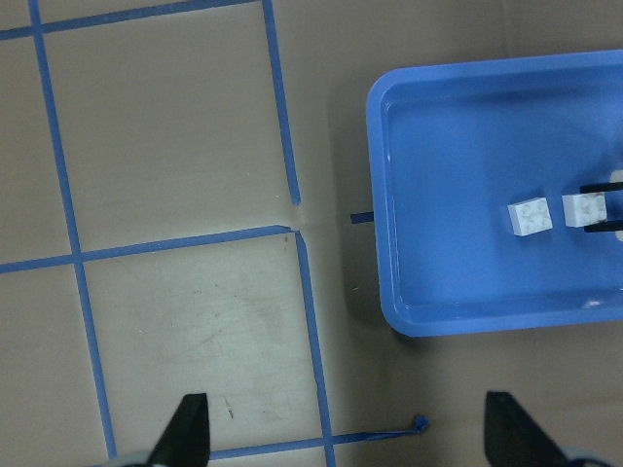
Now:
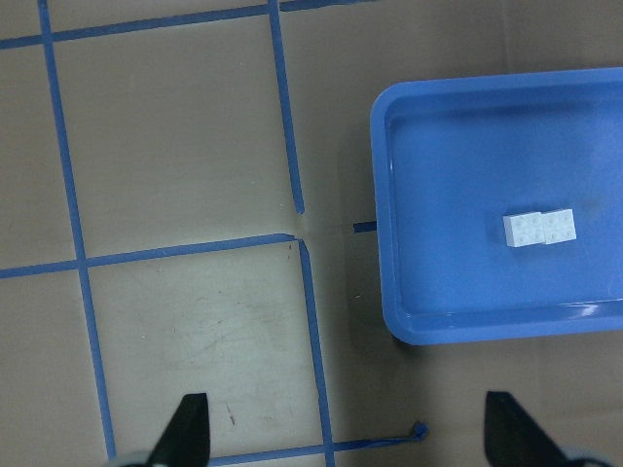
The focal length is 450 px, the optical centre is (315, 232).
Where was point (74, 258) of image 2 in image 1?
[69, 252]
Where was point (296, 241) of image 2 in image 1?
[292, 233]
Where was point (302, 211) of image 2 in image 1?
[298, 202]
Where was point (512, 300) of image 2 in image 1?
[513, 290]
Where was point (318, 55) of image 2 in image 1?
[313, 43]
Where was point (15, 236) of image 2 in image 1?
[9, 231]
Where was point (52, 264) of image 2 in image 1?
[47, 258]
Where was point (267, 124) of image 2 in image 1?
[261, 113]
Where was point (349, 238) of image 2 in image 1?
[346, 230]
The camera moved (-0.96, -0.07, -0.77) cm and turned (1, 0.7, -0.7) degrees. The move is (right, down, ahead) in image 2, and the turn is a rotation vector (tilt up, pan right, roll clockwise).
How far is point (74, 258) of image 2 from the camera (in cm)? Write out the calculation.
Same point in image 1: (69, 252)
Lens distortion: small
With the camera's turn undone = (69, 252) rotated by (-1, -0.7, 0.7) degrees = (61, 257)
Disparity in x = 61 − 74 = -13 px
Pixels from centre = 61 − 315 = -254 px
Depth = (focal length × move right − pixels from centre × move ahead) ÷ disparity = (450 × (-0.96) − (-254) × (-0.77)) ÷ (-13) = (-432 − 195.58) ÷ (-13) = -627.58 ÷ (-13) = 48.3 cm
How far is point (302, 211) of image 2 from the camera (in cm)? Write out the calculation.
Same point in image 1: (298, 202)
Lens distortion: small
With the camera's turn undone = (298, 202) rotated by (-1, -0.7, 0.7) degrees = (293, 210)
Disparity in x = 293 − 302 = -9 px, too small to triangulate
Depth ≈ 48.4 cm
